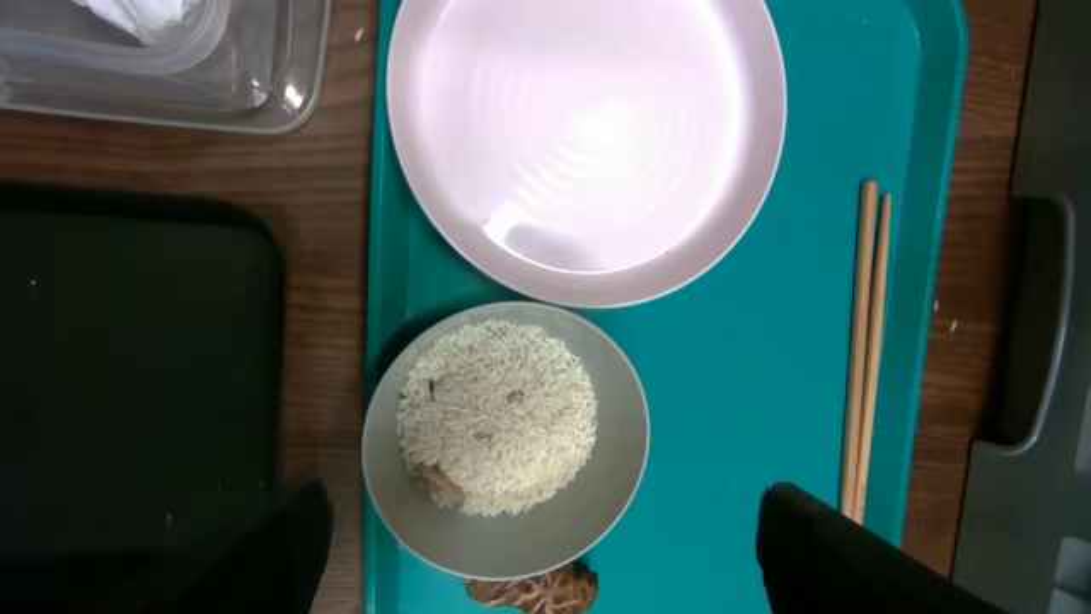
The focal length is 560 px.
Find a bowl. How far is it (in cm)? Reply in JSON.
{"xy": [505, 546], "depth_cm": 25.3}
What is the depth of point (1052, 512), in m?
0.303
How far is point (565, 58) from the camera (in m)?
0.257
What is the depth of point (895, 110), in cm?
30.4
